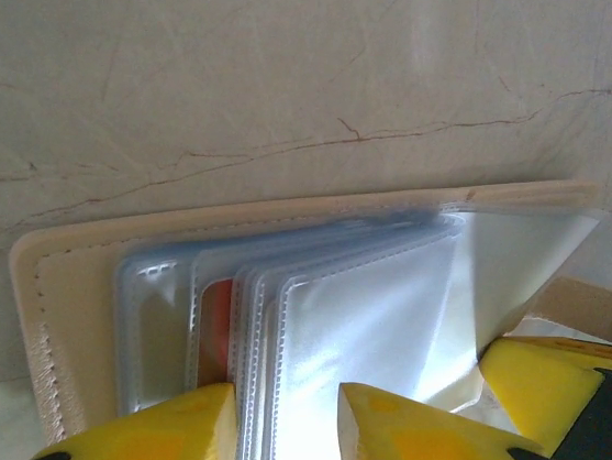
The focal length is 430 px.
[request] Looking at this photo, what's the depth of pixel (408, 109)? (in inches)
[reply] 3.8
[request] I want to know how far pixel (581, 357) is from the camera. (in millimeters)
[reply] 147
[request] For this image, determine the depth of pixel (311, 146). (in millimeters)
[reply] 87
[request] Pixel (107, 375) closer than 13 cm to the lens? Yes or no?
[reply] yes
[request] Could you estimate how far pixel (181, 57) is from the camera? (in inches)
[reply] 2.6
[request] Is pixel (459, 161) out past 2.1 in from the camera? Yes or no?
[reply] yes
